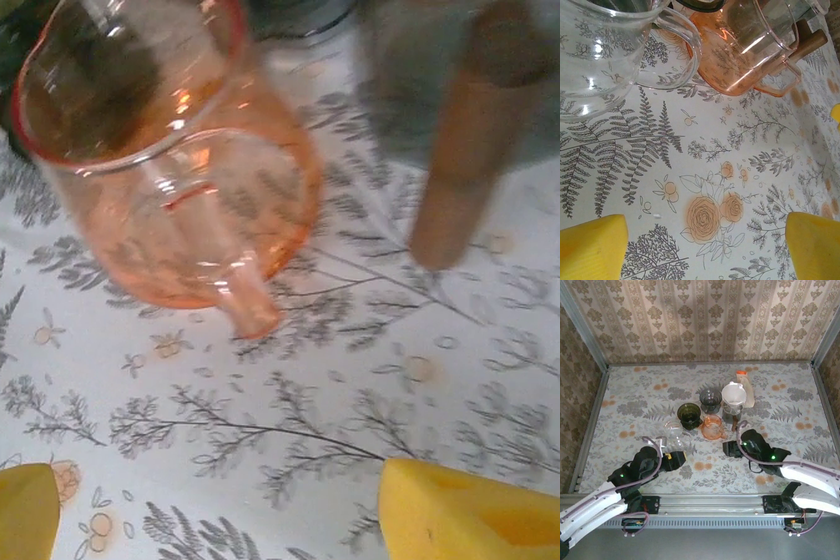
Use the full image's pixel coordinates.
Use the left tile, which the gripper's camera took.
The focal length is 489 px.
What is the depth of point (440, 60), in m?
0.210
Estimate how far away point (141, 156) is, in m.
0.125
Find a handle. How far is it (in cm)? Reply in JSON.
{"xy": [470, 150], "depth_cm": 11.4}
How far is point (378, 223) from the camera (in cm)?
19.3
